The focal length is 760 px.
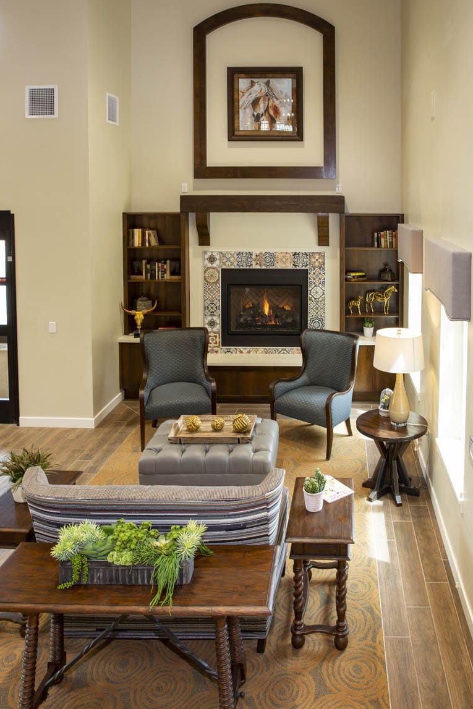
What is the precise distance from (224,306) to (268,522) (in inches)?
220

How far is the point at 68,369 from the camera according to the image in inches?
306

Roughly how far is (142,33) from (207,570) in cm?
718

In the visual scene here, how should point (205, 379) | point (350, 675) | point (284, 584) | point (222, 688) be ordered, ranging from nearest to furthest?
point (222, 688)
point (350, 675)
point (284, 584)
point (205, 379)

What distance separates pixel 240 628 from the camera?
374 centimetres

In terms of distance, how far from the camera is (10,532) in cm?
400

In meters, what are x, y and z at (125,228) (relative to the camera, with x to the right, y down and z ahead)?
(-1.26, -1.44, 8.64)

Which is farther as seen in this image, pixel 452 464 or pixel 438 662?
pixel 452 464

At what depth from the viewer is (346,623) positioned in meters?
3.95

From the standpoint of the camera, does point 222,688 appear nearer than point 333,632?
Yes

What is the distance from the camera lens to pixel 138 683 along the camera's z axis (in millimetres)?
3656

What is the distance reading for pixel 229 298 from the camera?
29.1ft

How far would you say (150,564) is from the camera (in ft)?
10.1

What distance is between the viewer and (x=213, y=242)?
880 centimetres

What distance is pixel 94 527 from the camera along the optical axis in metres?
3.16

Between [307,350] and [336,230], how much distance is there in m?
1.77

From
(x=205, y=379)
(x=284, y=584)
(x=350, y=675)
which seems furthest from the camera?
(x=205, y=379)

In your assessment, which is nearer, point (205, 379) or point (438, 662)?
point (438, 662)

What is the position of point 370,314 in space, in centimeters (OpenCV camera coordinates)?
(151, -45, 857)

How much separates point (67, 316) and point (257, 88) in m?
3.36

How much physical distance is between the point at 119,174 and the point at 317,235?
7.64ft

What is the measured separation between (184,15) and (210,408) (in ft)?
15.1

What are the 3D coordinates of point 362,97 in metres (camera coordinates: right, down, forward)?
(1.42, -2.89, 8.54)
